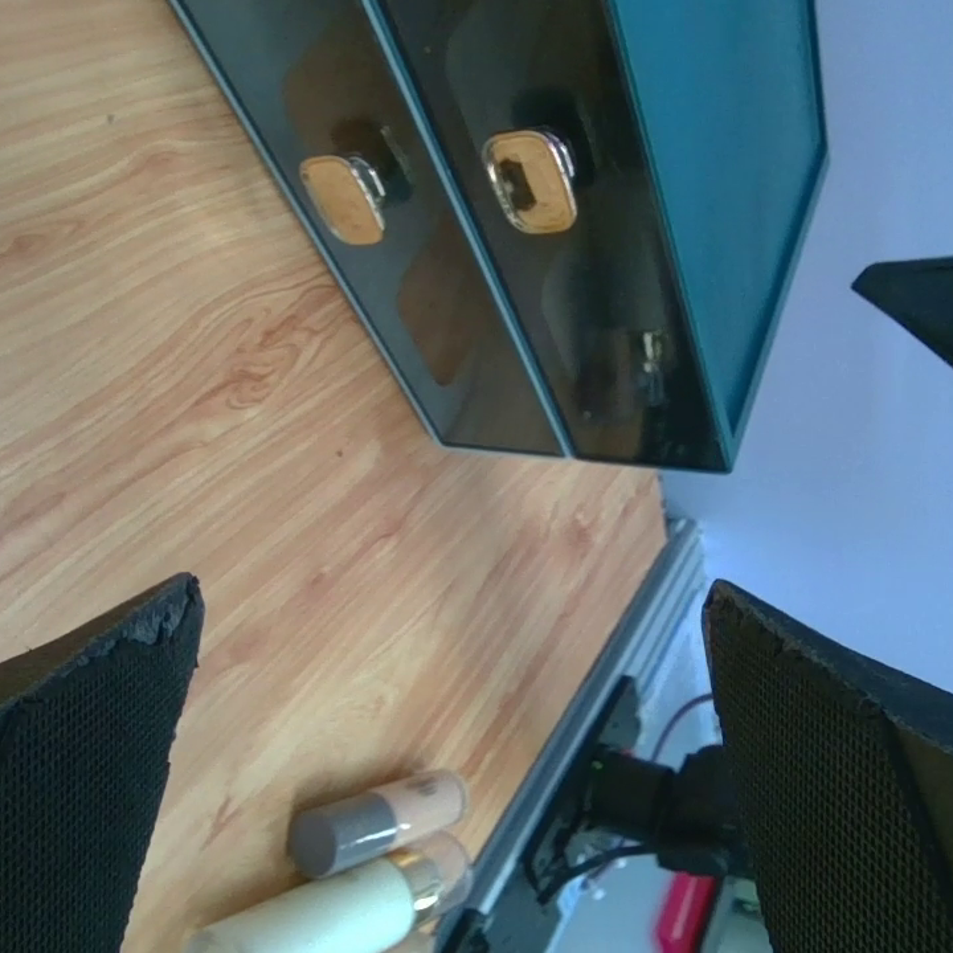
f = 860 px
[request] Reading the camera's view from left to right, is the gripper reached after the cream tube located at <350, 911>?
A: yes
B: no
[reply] A
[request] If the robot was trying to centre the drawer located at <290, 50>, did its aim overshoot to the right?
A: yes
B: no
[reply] A
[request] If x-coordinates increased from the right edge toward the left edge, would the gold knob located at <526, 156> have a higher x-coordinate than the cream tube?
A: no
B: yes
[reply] A
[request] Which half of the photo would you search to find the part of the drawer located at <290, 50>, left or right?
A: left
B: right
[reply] A
